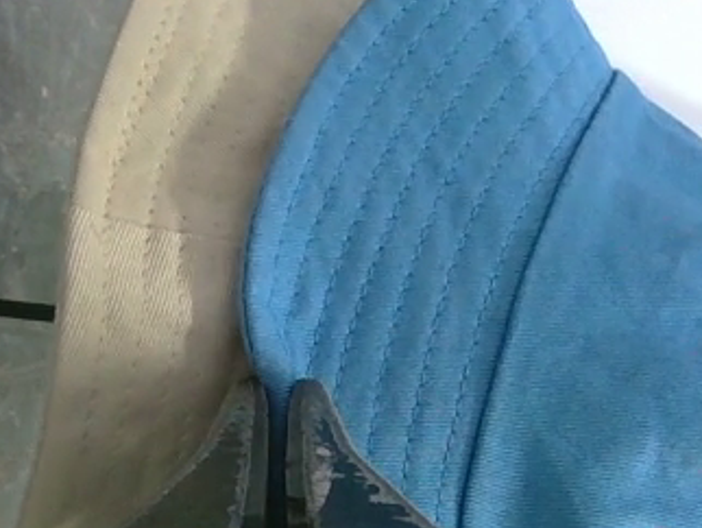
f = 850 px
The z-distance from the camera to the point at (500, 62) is 8 inches.
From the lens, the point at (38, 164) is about 14 inches away.
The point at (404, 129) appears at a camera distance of 7 inches.
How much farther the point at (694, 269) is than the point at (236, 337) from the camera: 2 inches.
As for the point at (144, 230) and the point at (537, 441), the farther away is the point at (537, 441).
